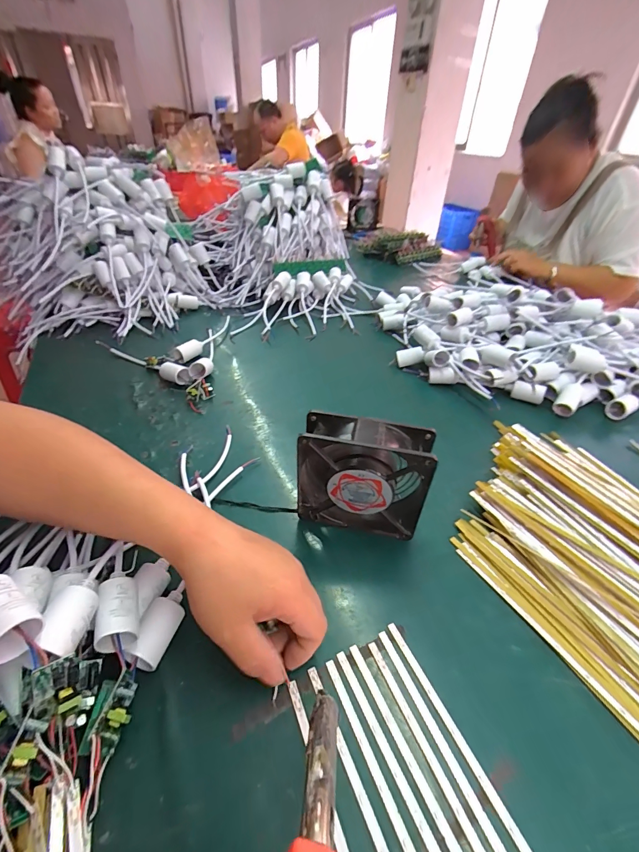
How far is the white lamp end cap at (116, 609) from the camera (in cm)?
26.2
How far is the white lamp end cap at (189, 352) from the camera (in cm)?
63.1
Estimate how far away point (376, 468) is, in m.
0.329
